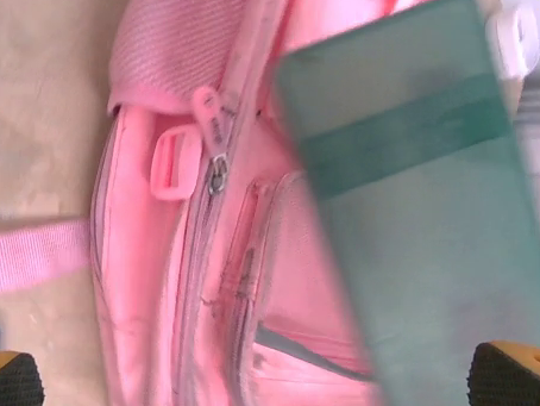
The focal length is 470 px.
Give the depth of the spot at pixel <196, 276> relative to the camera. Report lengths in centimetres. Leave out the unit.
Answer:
21.3
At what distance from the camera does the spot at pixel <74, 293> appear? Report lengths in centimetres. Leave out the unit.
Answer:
23.0
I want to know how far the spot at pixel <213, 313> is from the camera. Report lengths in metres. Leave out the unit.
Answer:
0.221
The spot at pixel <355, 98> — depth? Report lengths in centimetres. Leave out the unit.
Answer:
14.9
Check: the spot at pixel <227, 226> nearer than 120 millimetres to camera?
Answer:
no
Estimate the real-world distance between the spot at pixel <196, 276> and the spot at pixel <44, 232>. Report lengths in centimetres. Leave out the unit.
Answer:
7.5
